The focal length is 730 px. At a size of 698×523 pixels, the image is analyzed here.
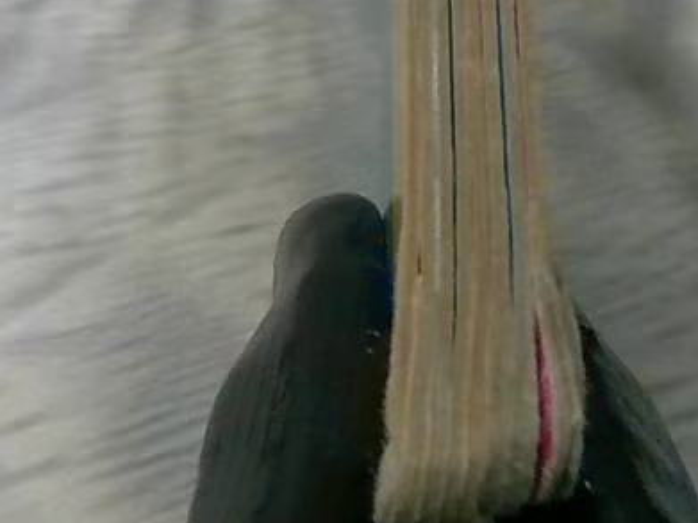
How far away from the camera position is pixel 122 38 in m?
0.36

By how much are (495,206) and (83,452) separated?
185 mm

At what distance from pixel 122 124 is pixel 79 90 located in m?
0.03

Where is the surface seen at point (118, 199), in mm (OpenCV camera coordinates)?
(-90, -25, 284)

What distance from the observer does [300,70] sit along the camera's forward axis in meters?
0.40

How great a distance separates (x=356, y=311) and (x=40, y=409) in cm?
17.9

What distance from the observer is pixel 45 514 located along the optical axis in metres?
0.20

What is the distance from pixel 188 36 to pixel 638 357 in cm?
27.9

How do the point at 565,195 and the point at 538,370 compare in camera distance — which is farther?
the point at 565,195

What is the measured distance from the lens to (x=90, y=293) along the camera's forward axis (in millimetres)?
249

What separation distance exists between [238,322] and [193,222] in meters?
0.05

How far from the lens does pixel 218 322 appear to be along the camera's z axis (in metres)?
0.26

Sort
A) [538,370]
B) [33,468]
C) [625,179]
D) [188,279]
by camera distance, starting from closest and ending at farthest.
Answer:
[538,370]
[33,468]
[188,279]
[625,179]

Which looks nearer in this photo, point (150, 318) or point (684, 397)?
point (150, 318)

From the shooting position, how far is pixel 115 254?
0.868 feet

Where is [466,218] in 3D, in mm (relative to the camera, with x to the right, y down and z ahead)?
(10, -4, 61)

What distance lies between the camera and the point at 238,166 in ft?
1.06

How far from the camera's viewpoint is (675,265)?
1.260 ft

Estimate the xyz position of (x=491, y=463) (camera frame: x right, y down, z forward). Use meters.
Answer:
(0.011, 0.016, 0.057)

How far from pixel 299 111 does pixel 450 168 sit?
12.46 inches

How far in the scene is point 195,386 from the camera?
23.8cm

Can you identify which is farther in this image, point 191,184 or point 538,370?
point 191,184

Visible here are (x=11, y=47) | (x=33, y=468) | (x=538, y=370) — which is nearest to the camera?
(x=538, y=370)
